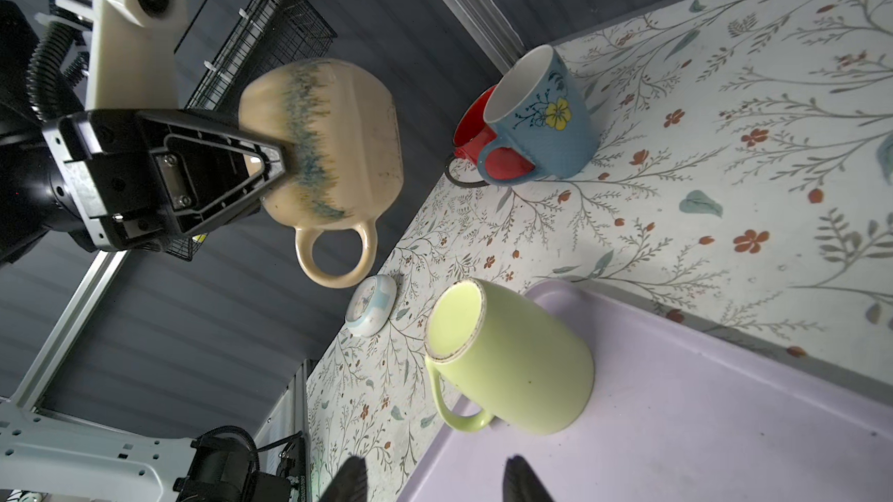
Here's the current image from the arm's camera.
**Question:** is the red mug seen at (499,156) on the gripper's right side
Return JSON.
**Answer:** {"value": true}

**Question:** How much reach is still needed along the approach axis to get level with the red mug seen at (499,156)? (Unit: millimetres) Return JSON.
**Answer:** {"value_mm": 318}

